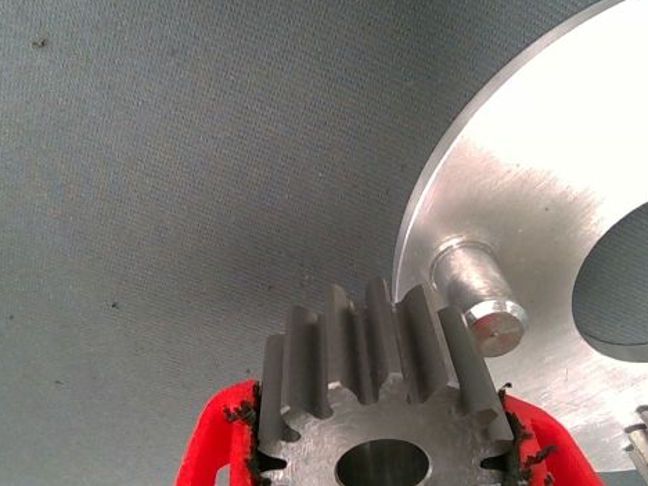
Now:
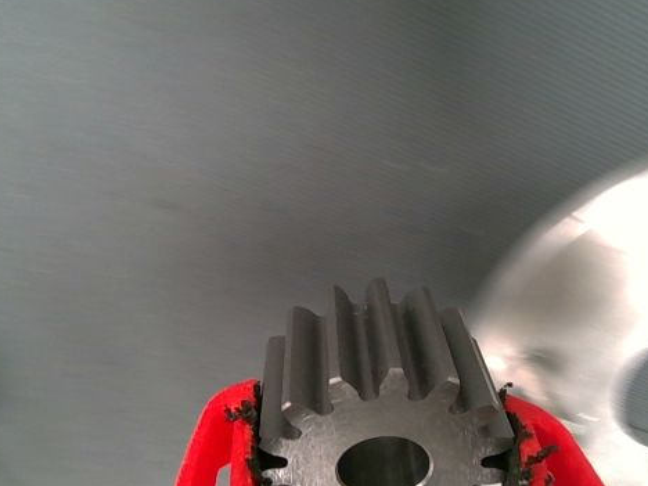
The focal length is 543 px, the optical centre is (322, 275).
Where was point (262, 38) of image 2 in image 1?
out of view
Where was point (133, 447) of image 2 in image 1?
[35, 369]
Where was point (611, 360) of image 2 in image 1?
[571, 250]
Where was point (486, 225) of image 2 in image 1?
[428, 81]
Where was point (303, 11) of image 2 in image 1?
out of view
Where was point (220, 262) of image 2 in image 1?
[117, 129]
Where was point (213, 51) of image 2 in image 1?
out of view
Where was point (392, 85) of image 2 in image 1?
out of view
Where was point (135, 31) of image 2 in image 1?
out of view
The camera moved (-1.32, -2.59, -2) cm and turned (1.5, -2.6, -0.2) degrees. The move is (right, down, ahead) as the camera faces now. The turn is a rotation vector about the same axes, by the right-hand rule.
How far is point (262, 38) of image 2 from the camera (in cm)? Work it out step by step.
In image 1: out of view, so can't triangulate
Depth ≈ 11.5 cm
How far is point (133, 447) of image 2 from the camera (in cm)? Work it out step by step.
In image 1: (35, 369)
Lens distortion: small
Corrected for the turn = (35, 369) rotated by (-1.5, 2.6, 0.2) degrees = (64, 380)
Disparity in x = 64 - 133 = -69 px
Pixels from centre = 64 - 322 = -258 px
Depth = (focal length × move right - pixels from centre × move ahead) / disparity = (543 × (-1.32) - (-258) × (-2)) / (-69) = (-716.76 - 516) / (-69) = -1232.76 / (-69) = 17.9 cm
